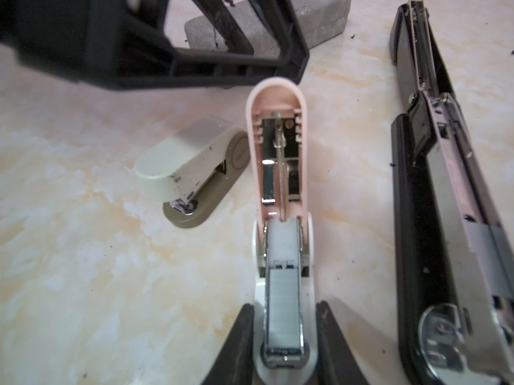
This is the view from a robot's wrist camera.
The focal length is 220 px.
Suppose you skip the stapler at pixel x=189, y=170 except when it is farther from the camera than the grey speckled block at pixel x=321, y=15. Do you skip the stapler at pixel x=189, y=170?
[A] no [B] yes
-> [B]
If this picture were rotated 90 degrees clockwise, which of the stapler at pixel x=189, y=170 or the grey speckled block at pixel x=321, y=15 would be further left?
[A] the grey speckled block [B] the stapler
-> [B]
To put a marker next to the stapler at pixel x=189, y=170 on the side farthest from the grey speckled block at pixel x=321, y=15, should it go on the left or right of the stapler at pixel x=189, y=170 in the photo?
[A] right [B] left
-> [B]
